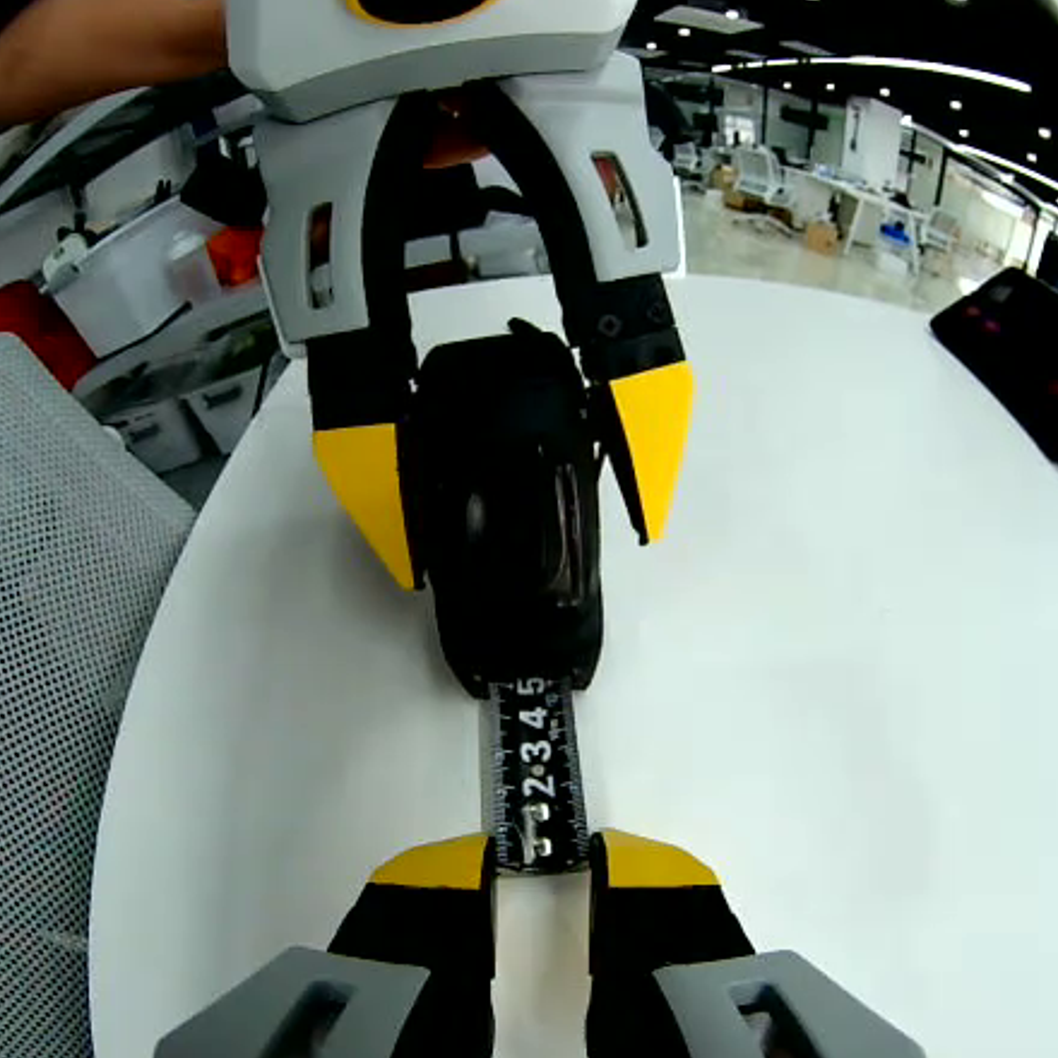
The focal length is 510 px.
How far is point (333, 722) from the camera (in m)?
0.155
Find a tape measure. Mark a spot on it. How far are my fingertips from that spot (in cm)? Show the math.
Where the fingertips would meet: pixel (561, 814), depth ≈ 12.5 cm
Tape measure: pixel (535, 811), depth ≈ 11.9 cm
Ahead = object depth - fingertip depth = 11.9 - 12.5 = -0.6 cm
Right of the fingertips ≈ -0.7 cm
Down from the fingertips ≈ -0.4 cm
Straight-line distance = sqrt(ahead^2 + right^2 + down^2) = sqrt((-0.6)^2 + (-0.7)^2 + (-0.4)^2) = 1.0 cm
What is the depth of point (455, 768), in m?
0.144
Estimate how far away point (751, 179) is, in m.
2.923
